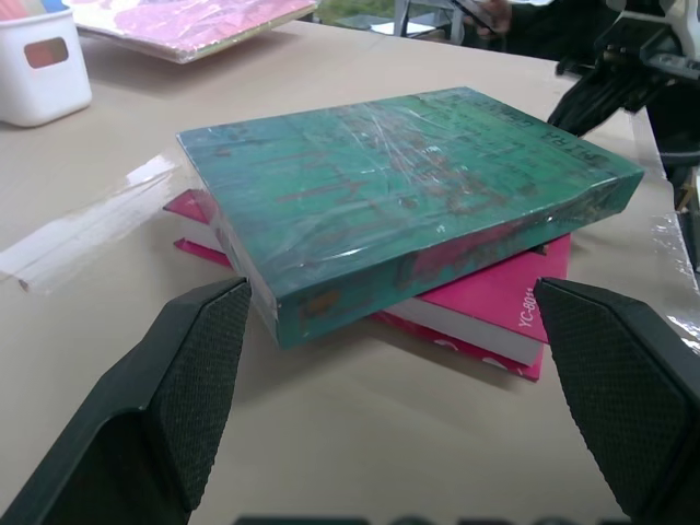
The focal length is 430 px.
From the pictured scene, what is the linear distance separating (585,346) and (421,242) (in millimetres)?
92

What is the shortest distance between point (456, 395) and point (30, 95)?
0.396 m

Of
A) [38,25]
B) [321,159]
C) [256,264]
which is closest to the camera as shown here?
[256,264]

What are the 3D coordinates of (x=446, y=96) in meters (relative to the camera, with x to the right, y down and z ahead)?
(0.069, -0.120, 0.308)

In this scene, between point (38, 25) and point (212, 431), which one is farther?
point (38, 25)

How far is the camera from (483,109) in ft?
0.955

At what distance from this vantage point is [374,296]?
0.170 metres

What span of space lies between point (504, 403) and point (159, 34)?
460 mm

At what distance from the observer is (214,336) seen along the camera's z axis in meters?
0.079

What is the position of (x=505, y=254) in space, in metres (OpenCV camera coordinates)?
(0.074, -0.005, 0.205)

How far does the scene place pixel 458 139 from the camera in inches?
9.91

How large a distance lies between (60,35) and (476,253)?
0.374 m

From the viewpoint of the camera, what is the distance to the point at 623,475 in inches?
2.75

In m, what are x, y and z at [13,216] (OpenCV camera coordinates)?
(-0.206, -0.030, 0.260)

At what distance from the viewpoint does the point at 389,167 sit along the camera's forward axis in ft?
0.714

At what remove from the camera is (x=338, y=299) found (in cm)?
15.9

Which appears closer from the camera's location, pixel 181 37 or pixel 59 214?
pixel 59 214

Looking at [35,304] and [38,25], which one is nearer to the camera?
[35,304]

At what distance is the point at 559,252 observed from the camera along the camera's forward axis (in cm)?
21.9

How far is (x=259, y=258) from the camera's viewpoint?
0.513 ft

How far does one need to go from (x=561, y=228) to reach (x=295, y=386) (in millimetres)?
153

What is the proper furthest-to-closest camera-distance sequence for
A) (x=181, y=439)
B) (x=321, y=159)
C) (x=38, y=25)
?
(x=38, y=25) → (x=321, y=159) → (x=181, y=439)

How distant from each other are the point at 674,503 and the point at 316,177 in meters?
0.174
